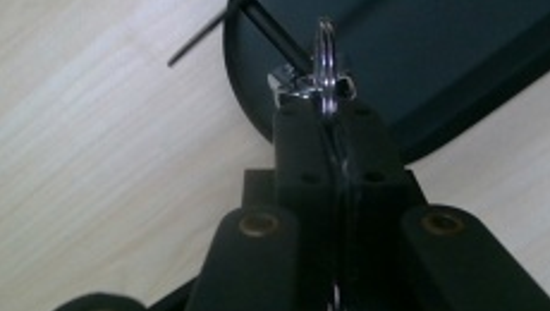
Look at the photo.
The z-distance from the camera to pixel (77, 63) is 12.5 in.
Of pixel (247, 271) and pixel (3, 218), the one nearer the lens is pixel (247, 271).
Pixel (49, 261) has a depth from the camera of 13.9 in.
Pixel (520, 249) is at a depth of 13.3 in.
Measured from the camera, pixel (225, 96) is 12.5 in away.
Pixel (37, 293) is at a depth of 14.2 in.
